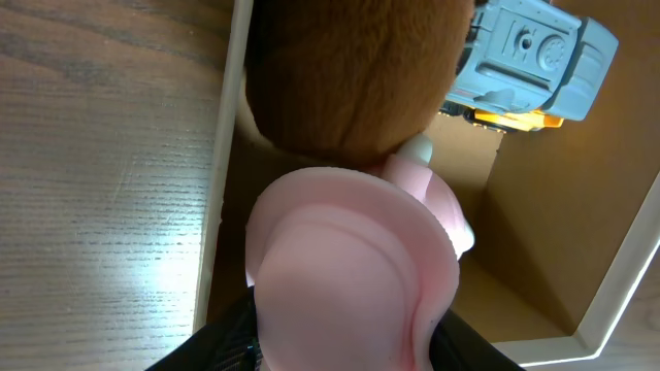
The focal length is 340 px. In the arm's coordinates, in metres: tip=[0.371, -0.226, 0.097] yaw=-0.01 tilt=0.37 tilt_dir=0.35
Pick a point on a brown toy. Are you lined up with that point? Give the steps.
Brown toy: at (352, 61)
Where the gripper would land: (328, 303)
Offset right in the image ≈ 0.016 m
Offset up in the image ≈ 0.066 m
Image right, in the arm's axes = (cos(yaw), sin(yaw)) = (cos(-0.01), sin(-0.01)) = (1.000, -0.010)
Image up, in the arm's axes = (-sin(yaw), cos(yaw)) = (0.010, 1.000)
Move = offset right × image right + offset up × image up = 0.016 × (1.000, -0.010) + 0.066 × (0.010, 1.000) = (0.017, 0.066) m
Target = tip + move = (0.371, -0.226) + (0.017, 0.066) = (0.388, -0.160) m
Length of the move = √(0.017² + 0.066²) = 0.068 m
Lined up (within 0.02 m)? 0.068 ≥ 0.02, so no
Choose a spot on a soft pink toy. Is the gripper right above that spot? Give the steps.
Soft pink toy: at (352, 263)
Where the gripper would land: (328, 303)
Offset right in the image ≈ 0.002 m
Offset up in the image ≈ 0.021 m
Image right, in the arm's axes = (cos(yaw), sin(yaw)) = (cos(-0.01), sin(-0.01)) = (1.000, -0.010)
Image up, in the arm's axes = (-sin(yaw), cos(yaw)) = (0.010, 1.000)
Move = offset right × image right + offset up × image up = 0.002 × (1.000, -0.010) + 0.021 × (0.010, 1.000) = (0.002, 0.021) m
Target = tip + move = (0.371, -0.226) + (0.002, 0.021) = (0.373, -0.205) m
Length of the move = √(0.002² + 0.021²) = 0.021 m
Lined up (within 0.02 m)? 0.021 ≥ 0.02, so no
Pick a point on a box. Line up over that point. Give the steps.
Box: at (555, 187)
Where the gripper would land: (328, 303)
Offset right in the image ≈ 0.151 m
Offset up in the image ≈ 0.004 m
Image right, in the arm's axes = (cos(yaw), sin(yaw)) = (cos(-0.01), sin(-0.01)) = (1.000, -0.010)
Image up, in the arm's axes = (-sin(yaw), cos(yaw)) = (0.010, 1.000)
Move = offset right × image right + offset up × image up = 0.151 × (1.000, -0.010) + 0.004 × (0.010, 1.000) = (0.151, 0.002) m
Target = tip + move = (0.371, -0.226) + (0.151, 0.002) = (0.522, -0.224) m
Length of the move = √(0.151² + 0.002²) = 0.151 m
Lined up already (within 0.02 m)? 0.151 ≥ 0.02, so no
